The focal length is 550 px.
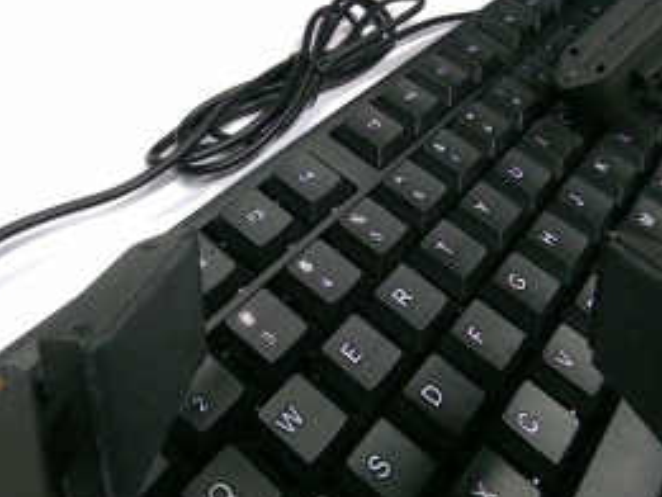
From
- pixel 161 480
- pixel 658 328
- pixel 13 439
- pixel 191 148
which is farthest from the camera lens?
pixel 191 148

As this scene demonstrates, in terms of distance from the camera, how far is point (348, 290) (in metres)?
0.129

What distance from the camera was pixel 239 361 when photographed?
12.0cm

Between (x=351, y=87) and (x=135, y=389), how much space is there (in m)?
0.157

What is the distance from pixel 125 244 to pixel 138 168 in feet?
0.094

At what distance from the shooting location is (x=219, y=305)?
12.6 centimetres

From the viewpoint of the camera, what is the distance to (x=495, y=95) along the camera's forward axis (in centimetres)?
17.7

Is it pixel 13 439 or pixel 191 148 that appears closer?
pixel 13 439

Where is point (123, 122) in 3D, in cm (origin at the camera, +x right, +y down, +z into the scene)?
(-6.7, -4.1, 18.0)

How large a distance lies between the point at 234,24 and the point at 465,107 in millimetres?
103

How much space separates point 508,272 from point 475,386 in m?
0.033

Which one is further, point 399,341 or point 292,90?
point 292,90

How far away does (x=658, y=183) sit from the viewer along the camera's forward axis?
0.536ft

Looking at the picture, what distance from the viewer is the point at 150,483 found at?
102 mm

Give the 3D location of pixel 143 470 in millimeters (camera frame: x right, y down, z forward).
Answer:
(-25, 30, 76)

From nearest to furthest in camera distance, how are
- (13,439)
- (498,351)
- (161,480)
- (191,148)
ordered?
(13,439) < (161,480) < (498,351) < (191,148)

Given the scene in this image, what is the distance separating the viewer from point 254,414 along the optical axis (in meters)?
0.113

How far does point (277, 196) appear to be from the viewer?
0.146 m

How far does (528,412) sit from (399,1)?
6.88 inches

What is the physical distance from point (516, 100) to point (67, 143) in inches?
5.64

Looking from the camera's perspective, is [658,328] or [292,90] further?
[292,90]

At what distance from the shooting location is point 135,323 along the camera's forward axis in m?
0.071

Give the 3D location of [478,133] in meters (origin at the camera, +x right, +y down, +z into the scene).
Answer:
(0.045, -0.035, 0.165)
